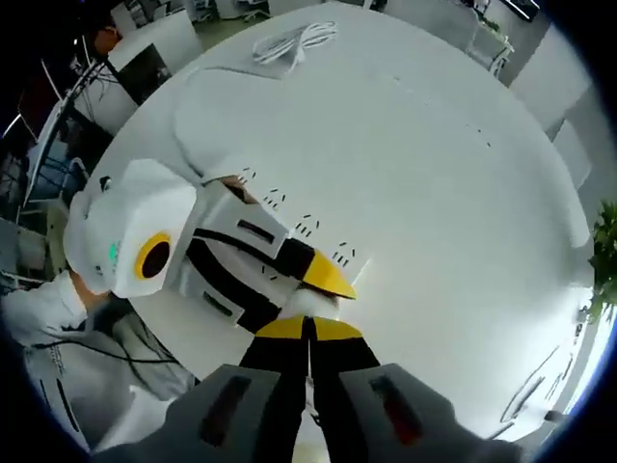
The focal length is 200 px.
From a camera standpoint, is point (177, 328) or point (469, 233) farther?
point (469, 233)

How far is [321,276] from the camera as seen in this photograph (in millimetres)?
133

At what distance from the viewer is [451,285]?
0.679ft

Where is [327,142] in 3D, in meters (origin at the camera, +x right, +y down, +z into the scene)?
(0.024, -0.114, 0.251)

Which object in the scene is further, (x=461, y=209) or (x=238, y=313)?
(x=461, y=209)

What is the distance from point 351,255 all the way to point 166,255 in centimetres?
17.1

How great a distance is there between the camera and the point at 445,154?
0.824ft

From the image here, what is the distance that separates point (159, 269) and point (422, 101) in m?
0.433

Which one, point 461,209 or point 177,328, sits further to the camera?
point 461,209

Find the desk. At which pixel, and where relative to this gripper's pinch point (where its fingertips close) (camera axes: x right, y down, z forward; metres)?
[453,193], offset (0.196, -0.106, 0.108)

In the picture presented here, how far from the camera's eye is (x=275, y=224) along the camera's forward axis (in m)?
0.128

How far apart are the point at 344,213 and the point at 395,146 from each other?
13.3 cm

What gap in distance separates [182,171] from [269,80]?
0.216 m

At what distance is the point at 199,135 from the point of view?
0.851ft

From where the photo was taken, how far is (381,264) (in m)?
0.215

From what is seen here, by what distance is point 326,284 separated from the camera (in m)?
0.134

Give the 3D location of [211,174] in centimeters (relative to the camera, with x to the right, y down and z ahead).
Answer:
(-12.8, -7.2, 24.1)

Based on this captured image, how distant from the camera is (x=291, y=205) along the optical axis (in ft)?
0.672
